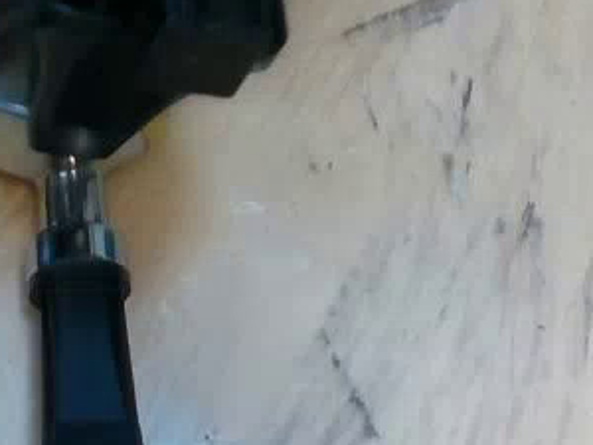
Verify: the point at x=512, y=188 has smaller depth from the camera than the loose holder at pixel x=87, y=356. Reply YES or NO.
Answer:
NO.
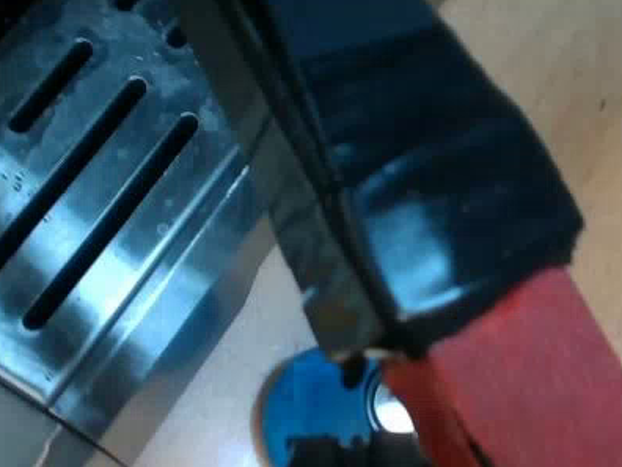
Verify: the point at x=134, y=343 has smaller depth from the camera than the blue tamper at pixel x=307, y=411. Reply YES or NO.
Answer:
YES.
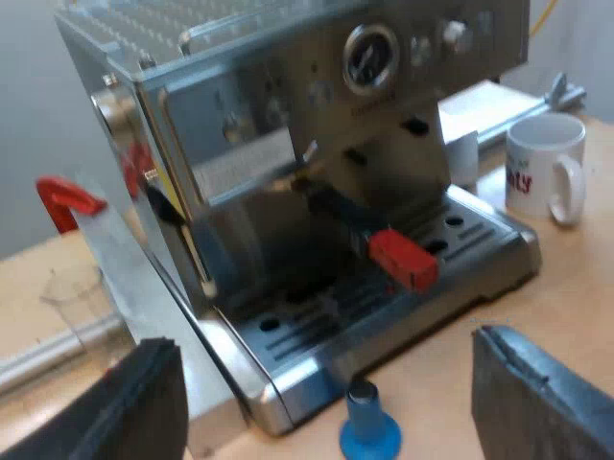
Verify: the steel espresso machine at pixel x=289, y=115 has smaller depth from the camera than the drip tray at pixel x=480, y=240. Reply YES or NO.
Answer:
YES.
